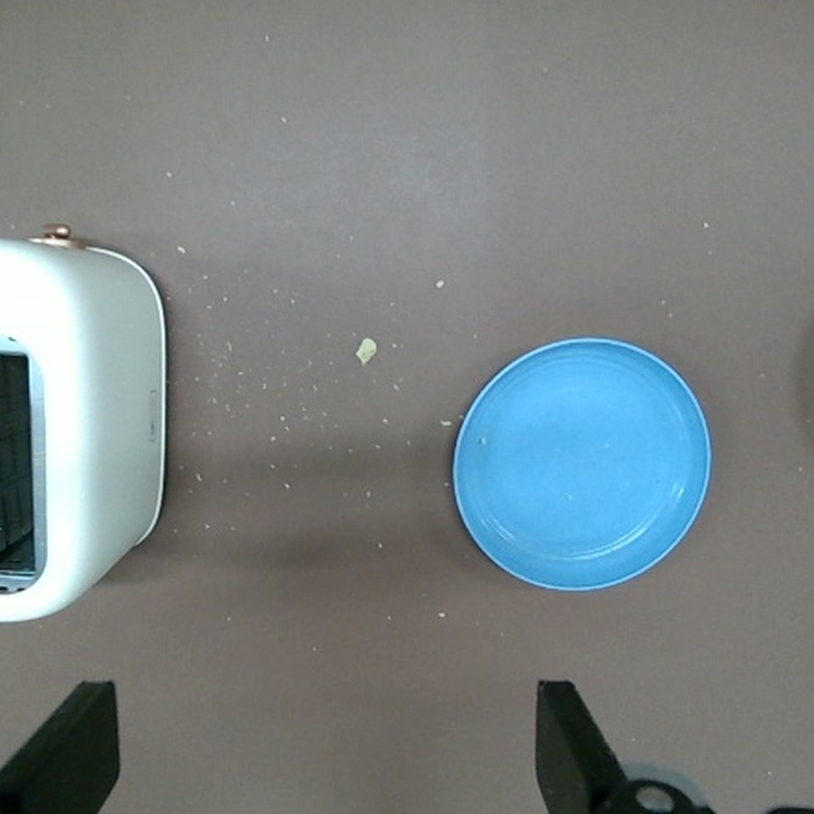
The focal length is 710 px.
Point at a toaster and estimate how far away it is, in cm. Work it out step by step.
Location: (48, 323)
Opposite edges: (10, 620), (11, 241)
Size in pixels = sqrt((11 - 10)^2 + (620 - 241)^2) = 379 px
Real size ≈ 21.6 cm
Distance = focal length * real size / size in pixels = 710 * 21.6 / 379 = 40.5 cm
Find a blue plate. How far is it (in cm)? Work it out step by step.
Location: (582, 455)
Opposite edges: (455, 464), (708, 464)
Size in pixels = 708 - 455 = 253 px
Real size ≈ 19.6 cm
Distance = focal length * real size / size in pixels = 710 * 19.6 / 253 = 55.0 cm
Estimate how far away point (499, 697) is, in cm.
60.3
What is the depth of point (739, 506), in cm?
57.6
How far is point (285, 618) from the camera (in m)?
0.588
